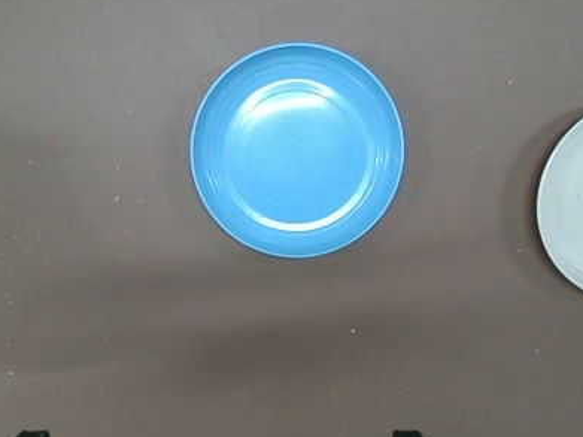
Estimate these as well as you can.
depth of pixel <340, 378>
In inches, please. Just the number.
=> 23.5
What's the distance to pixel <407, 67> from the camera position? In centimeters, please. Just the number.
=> 55.9
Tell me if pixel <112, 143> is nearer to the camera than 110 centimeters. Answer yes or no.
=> Yes.
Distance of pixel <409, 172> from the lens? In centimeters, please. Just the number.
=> 57.2
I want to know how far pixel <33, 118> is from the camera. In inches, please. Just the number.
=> 21.4
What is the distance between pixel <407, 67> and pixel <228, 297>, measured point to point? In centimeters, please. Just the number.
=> 28.4
